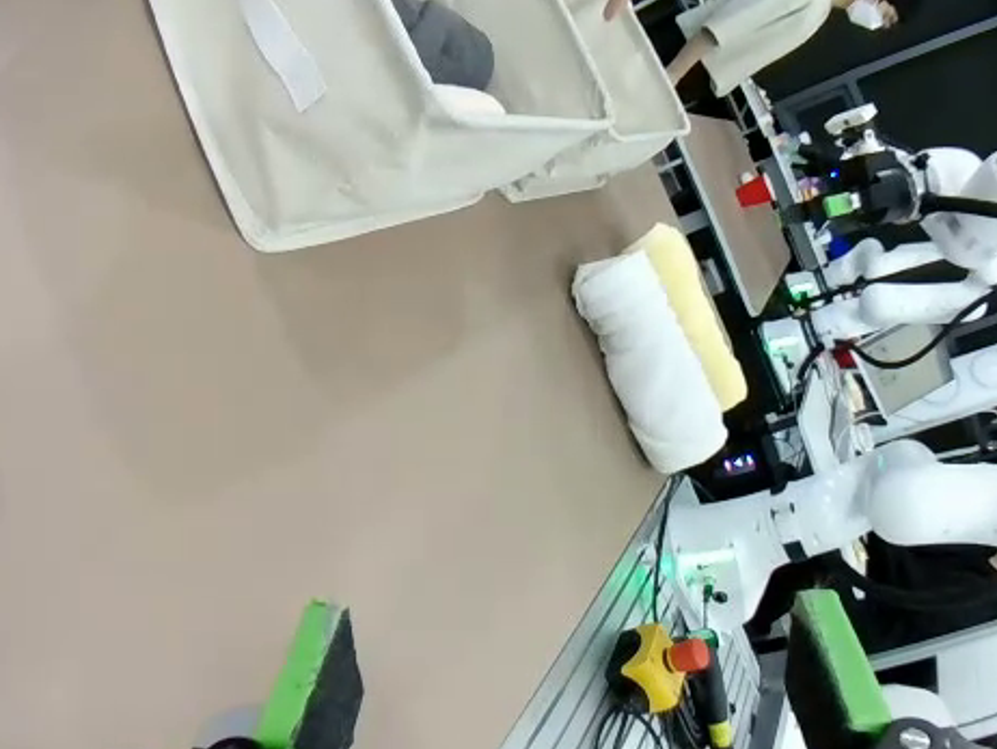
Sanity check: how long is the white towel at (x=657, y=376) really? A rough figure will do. 21 cm
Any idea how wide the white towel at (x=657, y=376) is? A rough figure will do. 8 cm
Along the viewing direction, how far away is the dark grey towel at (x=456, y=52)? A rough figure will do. 52 cm
